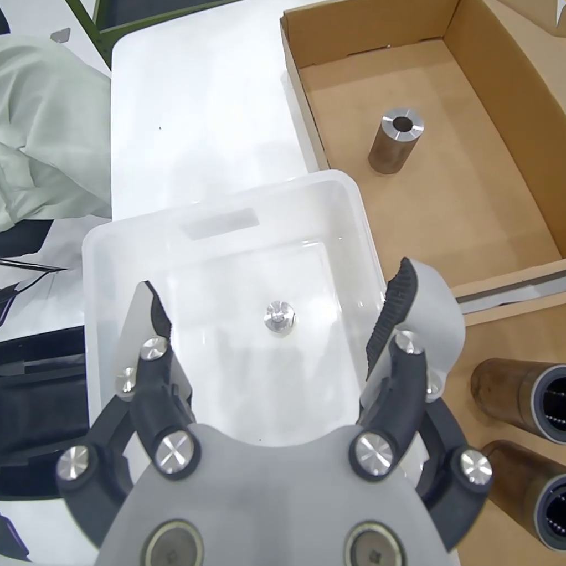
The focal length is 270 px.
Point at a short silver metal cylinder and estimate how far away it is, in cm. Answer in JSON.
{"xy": [400, 130], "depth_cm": 24.3}
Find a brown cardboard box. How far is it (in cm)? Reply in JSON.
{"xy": [523, 179], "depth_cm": 26.0}
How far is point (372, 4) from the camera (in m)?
0.27
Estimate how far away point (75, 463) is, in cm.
6.4
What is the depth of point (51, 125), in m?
0.36
